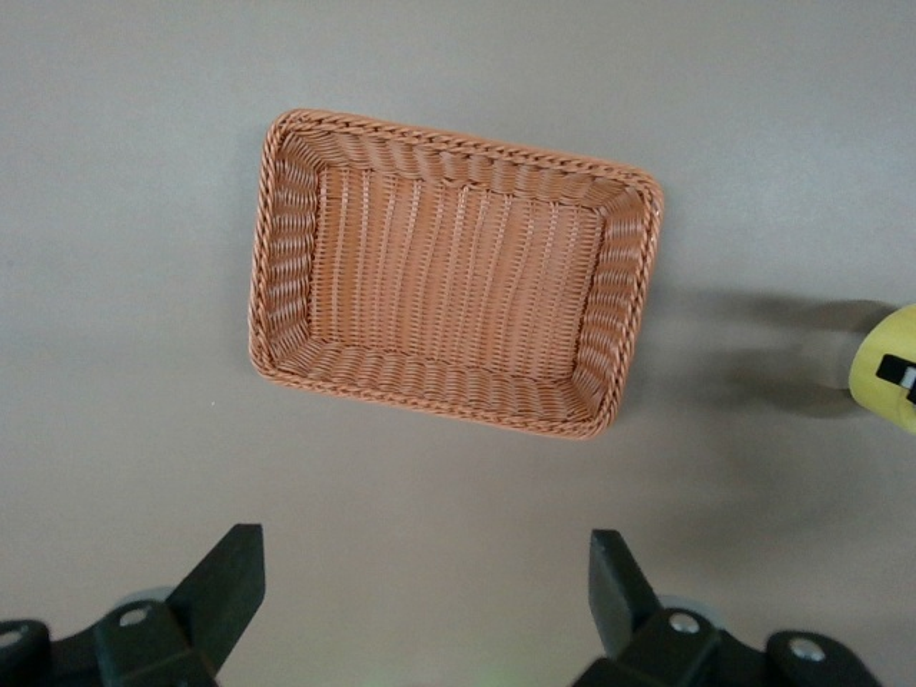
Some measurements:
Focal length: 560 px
object length the brown basket located at (285, 256): 34 centimetres
the brown basket located at (285, 256) est. width: 24 centimetres
depth reading for the tape located at (888, 369): 48 centimetres
